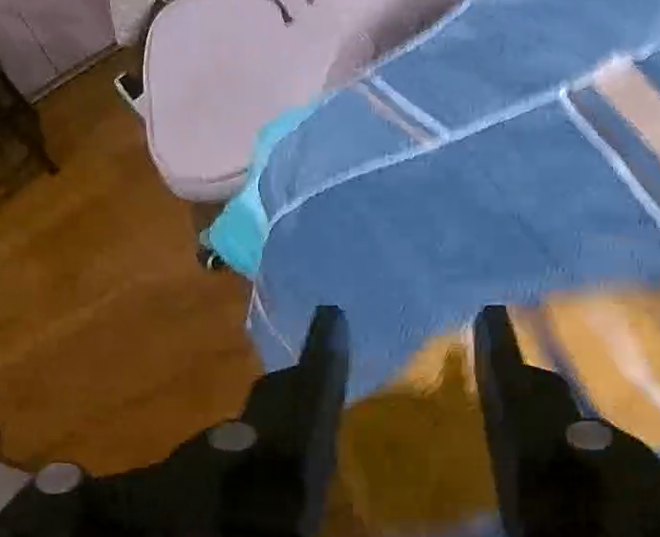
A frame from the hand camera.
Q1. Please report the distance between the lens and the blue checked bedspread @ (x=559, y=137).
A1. 242mm

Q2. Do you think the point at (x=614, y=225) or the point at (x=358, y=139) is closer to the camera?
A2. The point at (x=614, y=225)

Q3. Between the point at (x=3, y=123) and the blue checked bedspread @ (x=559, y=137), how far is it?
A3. 1411mm

